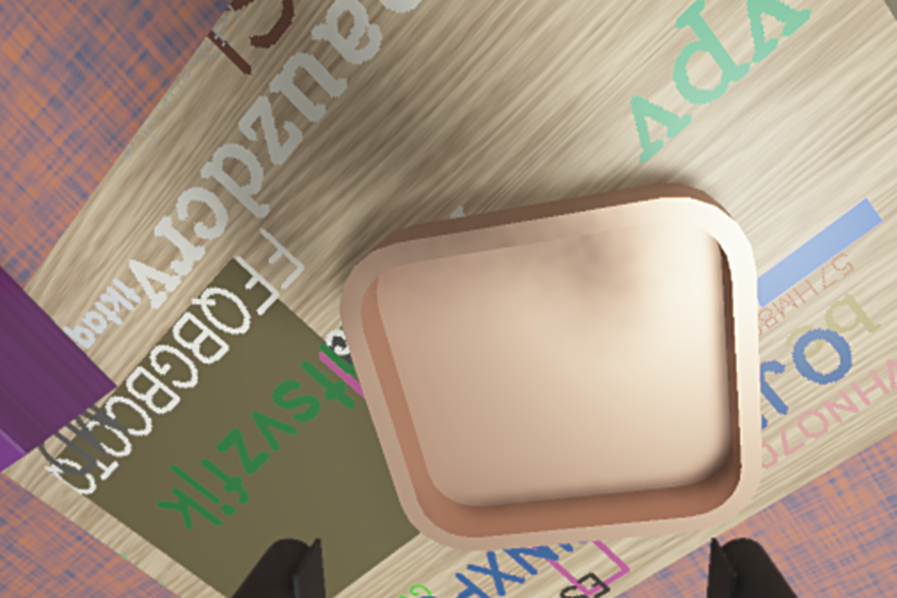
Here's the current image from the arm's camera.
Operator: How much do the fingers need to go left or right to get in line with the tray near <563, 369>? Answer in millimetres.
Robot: right: 15
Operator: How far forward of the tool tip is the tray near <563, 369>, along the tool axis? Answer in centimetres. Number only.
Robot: 10.1
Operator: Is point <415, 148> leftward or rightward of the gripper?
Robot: left
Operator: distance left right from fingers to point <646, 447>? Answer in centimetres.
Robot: right: 4.6
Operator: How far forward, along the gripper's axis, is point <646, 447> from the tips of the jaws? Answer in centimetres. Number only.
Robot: 10.5
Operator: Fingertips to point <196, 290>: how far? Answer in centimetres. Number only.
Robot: 16.2
